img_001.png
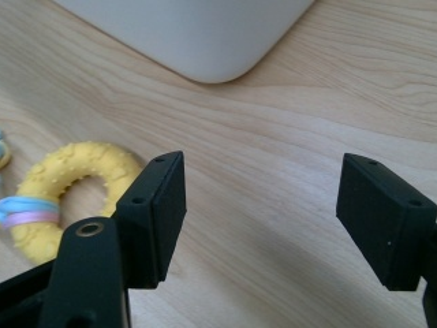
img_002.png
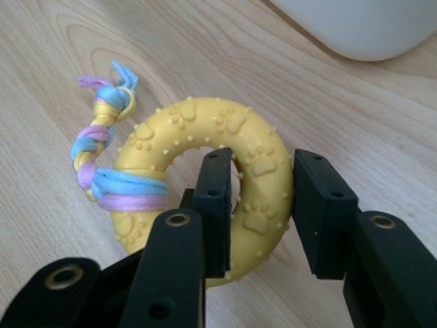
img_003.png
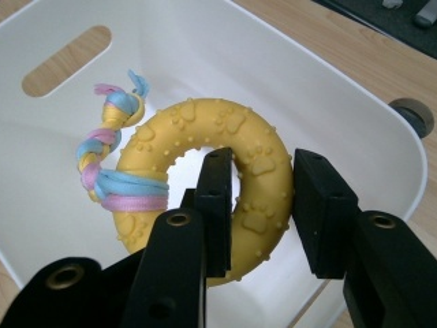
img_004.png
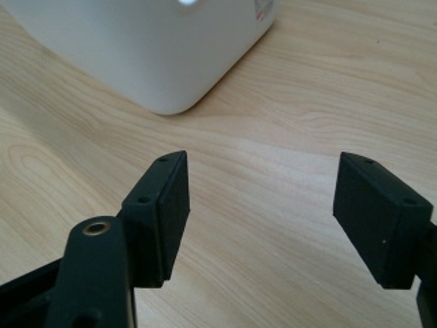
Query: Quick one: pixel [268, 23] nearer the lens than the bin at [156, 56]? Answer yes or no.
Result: No.
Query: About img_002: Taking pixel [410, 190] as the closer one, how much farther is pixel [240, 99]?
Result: 0.03 metres.
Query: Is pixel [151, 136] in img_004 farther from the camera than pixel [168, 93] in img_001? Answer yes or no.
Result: Yes.
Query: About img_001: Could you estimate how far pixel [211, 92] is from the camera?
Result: 0.19 metres.
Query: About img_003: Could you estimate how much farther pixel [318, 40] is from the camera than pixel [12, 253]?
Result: 0.20 metres.
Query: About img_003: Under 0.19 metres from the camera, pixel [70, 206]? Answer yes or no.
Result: No.
